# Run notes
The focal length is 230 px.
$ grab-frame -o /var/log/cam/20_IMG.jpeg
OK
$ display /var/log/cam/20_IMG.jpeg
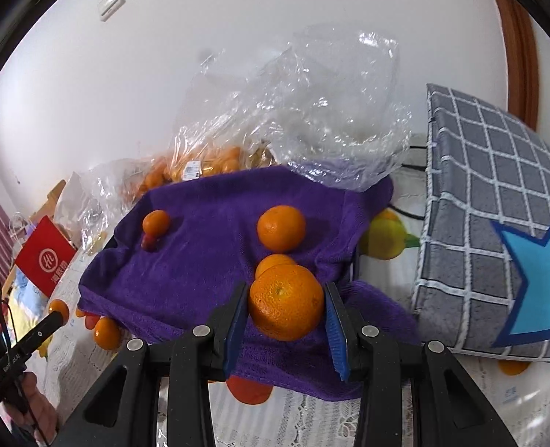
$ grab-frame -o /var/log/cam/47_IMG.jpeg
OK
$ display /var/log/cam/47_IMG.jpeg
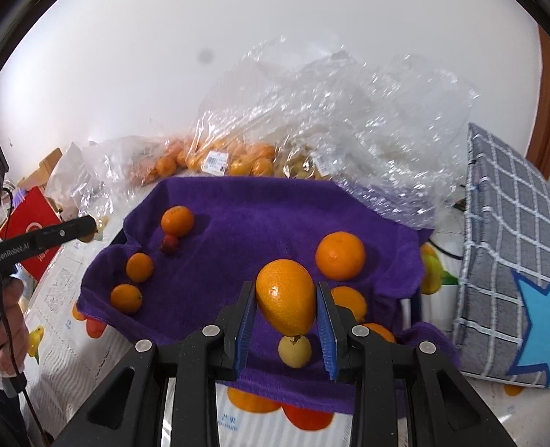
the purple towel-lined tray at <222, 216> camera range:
0.280 meters
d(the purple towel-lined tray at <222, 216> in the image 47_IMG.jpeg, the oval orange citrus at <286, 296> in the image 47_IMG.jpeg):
0.196 meters
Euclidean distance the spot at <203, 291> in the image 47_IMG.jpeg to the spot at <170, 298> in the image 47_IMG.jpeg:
0.036 meters
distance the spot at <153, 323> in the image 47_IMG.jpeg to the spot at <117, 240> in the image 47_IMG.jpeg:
0.126 meters
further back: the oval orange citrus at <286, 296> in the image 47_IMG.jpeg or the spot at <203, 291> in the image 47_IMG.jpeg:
the spot at <203, 291> in the image 47_IMG.jpeg
